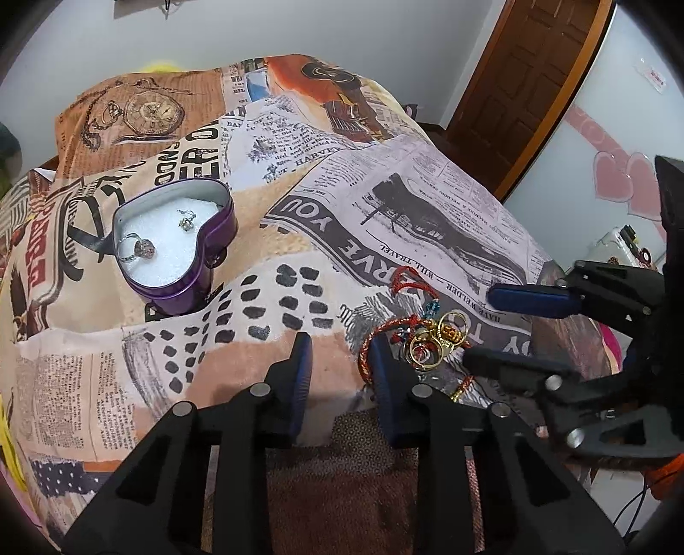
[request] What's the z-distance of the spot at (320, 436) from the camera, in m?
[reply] 0.096
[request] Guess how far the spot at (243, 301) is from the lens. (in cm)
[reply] 13.2
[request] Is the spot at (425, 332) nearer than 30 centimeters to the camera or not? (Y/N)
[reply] Y
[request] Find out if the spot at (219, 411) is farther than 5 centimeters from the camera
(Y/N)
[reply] Y
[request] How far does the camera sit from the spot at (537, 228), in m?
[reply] 0.969
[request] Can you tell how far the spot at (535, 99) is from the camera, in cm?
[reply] 107.8
